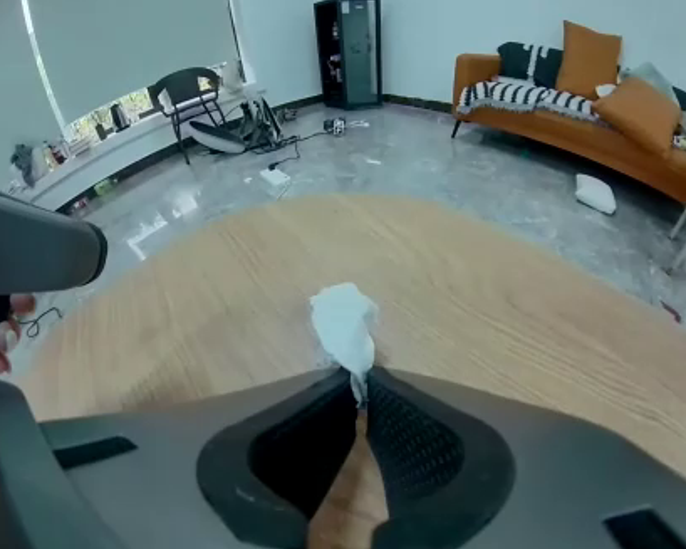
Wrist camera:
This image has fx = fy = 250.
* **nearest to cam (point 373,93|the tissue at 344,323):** tissue at 344,323
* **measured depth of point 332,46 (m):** 1.811
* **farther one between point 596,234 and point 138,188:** point 138,188
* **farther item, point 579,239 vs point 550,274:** point 579,239
